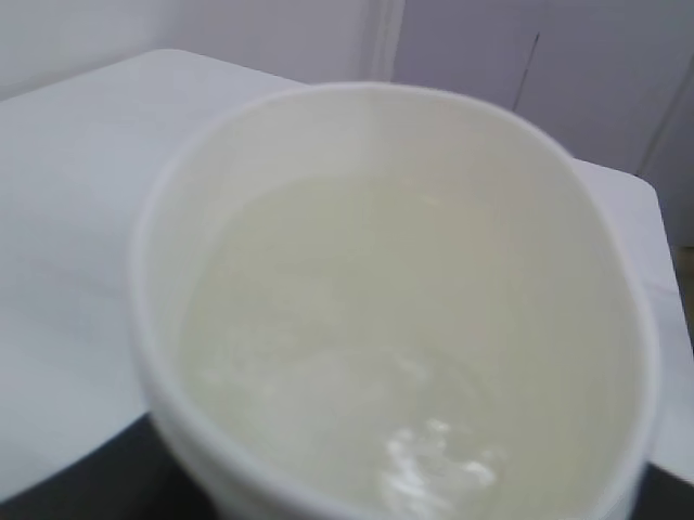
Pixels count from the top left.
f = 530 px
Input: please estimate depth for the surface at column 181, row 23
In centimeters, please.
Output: 68.6 centimeters
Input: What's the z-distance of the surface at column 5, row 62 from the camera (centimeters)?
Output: 49.0 centimeters
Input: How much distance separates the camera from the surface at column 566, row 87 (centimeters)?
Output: 153.8 centimeters
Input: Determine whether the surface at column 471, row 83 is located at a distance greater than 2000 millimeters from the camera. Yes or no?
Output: No
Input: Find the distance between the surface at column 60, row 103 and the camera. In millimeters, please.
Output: 496 millimeters
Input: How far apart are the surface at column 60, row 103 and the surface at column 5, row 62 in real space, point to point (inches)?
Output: 2.3 inches
